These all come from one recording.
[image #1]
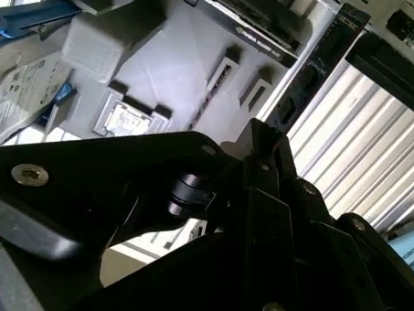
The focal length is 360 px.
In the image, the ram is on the right.
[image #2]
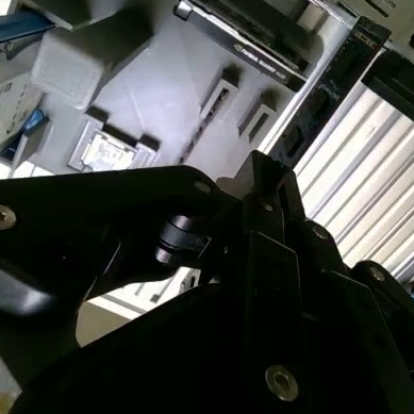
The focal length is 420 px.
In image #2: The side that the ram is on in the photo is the right.
